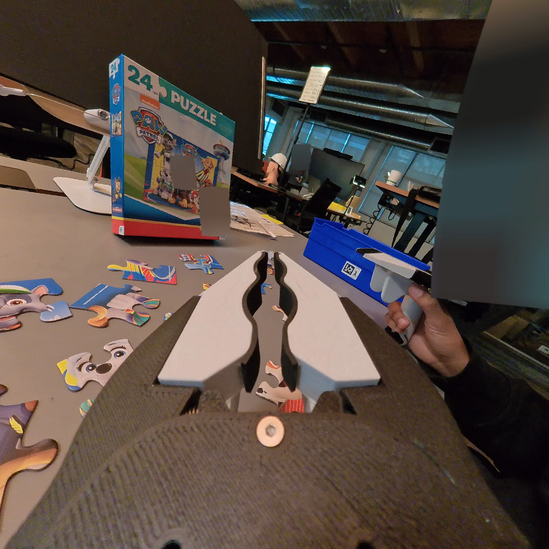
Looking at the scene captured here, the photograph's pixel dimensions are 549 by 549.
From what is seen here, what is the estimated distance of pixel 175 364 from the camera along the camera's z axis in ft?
0.223

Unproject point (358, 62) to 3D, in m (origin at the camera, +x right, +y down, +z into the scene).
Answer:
(1.568, -3.952, 4.288)

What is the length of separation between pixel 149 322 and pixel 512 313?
163.4cm

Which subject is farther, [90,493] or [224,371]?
[224,371]

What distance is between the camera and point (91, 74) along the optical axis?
0.975 feet

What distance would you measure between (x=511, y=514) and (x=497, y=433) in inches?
4.15

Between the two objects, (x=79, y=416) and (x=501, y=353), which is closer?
(x=79, y=416)

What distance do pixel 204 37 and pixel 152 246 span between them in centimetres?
38.4

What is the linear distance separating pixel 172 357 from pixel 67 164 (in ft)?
11.759

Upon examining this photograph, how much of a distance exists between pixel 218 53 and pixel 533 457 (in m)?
0.745

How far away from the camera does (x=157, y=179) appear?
0.329 m

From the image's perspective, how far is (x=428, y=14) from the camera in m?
2.087

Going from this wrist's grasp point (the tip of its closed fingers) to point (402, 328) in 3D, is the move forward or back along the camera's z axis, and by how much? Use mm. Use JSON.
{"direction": "forward", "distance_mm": 168}

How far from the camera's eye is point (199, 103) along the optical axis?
0.352m

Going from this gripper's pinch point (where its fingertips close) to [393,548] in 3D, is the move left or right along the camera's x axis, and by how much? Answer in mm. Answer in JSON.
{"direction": "right", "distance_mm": 19}

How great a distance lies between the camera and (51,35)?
26.6 cm

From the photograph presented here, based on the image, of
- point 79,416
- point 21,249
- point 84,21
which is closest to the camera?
point 79,416

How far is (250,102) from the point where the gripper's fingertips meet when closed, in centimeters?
50.9

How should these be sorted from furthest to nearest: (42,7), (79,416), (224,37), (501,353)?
(501,353) → (224,37) → (42,7) → (79,416)

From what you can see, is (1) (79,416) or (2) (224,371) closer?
(2) (224,371)

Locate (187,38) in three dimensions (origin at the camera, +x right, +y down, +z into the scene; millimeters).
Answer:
(-145, -393, 384)

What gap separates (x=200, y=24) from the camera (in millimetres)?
396

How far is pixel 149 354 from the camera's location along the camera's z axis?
2.80 inches

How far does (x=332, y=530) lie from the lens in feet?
0.125

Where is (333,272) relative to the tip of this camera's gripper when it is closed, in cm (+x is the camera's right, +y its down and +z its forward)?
(14.8, 0.9, 42.3)

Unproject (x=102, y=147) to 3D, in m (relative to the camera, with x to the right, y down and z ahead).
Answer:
(-0.276, -0.204, 0.368)

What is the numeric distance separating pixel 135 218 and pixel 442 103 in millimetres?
5340
